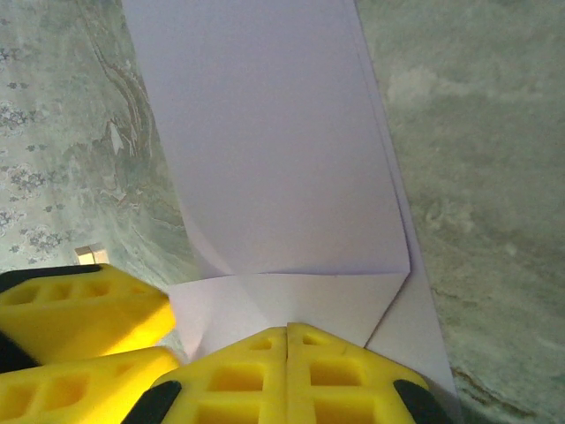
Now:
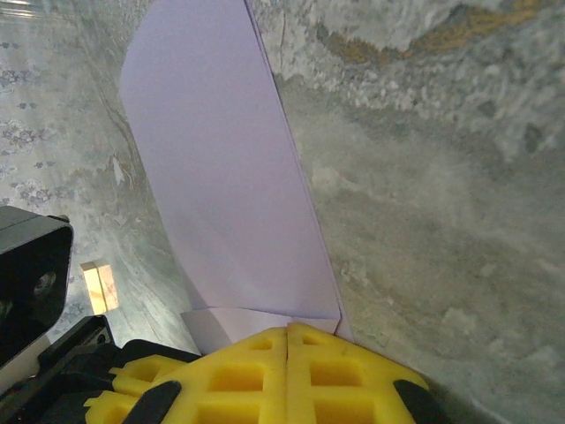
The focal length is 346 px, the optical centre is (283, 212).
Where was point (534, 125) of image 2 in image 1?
out of view
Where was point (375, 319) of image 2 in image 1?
[480, 277]
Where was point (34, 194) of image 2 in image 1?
[26, 179]
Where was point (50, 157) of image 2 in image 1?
[43, 139]
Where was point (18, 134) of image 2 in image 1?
[8, 116]
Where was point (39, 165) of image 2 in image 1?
[31, 148]
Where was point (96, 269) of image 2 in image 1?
[92, 254]
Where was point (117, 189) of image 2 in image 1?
[115, 159]
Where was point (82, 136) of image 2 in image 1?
[76, 106]
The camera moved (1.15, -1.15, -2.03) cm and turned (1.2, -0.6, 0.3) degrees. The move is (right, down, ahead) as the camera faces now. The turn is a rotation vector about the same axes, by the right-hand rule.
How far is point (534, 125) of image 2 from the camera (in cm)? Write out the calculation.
Same point in image 1: out of view, so can't triangulate
Estimated depth ≈ 4.3 cm
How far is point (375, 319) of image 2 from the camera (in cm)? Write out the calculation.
Same point in image 1: (480, 277)
Lens distortion: small
With the camera's turn undone = (480, 277) rotated by (-1.2, 0.6, -0.3) degrees = (486, 284)
Shift in x = 486 - 375 = 111 px
Pixels from centre = 486 - 283 = 203 px
Depth = (focal length * move right - pixels from centre * move ahead) / shift = (346 * 1.15 - 203 * (-2.03)) / 111 = (397.9 - (-412.09)) / 111 = 809.99 / 111 = 7.3 cm
